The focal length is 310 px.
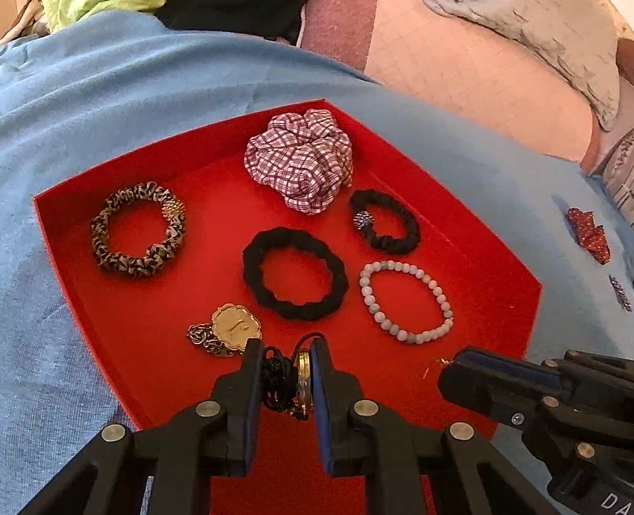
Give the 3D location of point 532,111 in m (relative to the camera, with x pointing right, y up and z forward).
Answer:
(0.459, 0.306, 0.488)

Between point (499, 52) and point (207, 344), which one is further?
point (499, 52)

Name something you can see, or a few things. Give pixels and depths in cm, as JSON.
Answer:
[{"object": "red tray", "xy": [128, 253], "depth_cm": 14.6}, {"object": "checked scrunchie", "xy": [300, 162], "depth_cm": 18.3}, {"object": "leopard scrunchie", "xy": [138, 230], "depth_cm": 15.5}, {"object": "pendant", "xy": [296, 380], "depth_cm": 10.7}, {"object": "gold medallion", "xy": [235, 325], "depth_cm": 14.0}]

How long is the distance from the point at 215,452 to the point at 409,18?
22.54 inches

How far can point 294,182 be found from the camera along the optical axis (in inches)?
7.26

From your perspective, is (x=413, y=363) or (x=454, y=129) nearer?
(x=413, y=363)

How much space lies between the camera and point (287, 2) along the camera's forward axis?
1.267 ft

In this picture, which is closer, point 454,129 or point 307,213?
point 307,213

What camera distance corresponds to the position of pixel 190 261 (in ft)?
0.515

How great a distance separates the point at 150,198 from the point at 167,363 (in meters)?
0.097

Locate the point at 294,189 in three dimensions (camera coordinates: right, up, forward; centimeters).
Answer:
(-1.3, 4.1, 18.6)

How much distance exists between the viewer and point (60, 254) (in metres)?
0.127

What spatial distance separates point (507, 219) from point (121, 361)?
35.5 cm

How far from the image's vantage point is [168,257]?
149 millimetres

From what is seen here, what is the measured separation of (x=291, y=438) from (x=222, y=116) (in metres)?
0.255

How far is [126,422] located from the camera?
0.332 feet

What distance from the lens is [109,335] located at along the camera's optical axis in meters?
0.119

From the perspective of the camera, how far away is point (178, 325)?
135 millimetres
